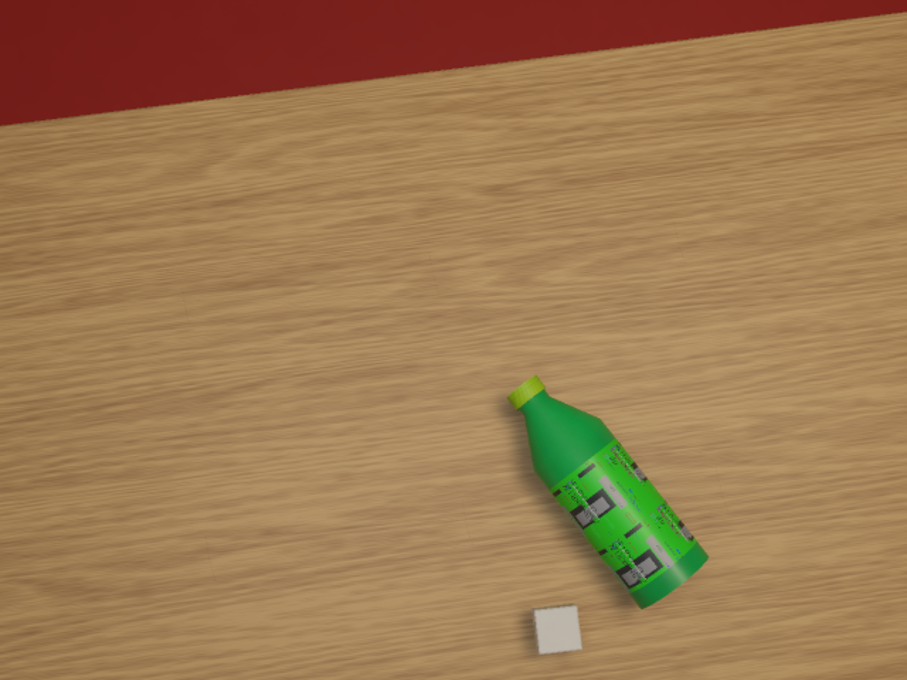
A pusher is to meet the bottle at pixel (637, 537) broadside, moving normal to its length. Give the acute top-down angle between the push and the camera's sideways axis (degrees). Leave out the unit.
38
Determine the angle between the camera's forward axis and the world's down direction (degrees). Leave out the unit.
10
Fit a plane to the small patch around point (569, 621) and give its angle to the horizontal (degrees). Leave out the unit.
0
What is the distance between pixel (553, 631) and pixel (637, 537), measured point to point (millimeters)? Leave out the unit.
99
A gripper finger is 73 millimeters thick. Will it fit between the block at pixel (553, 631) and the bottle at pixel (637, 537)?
no
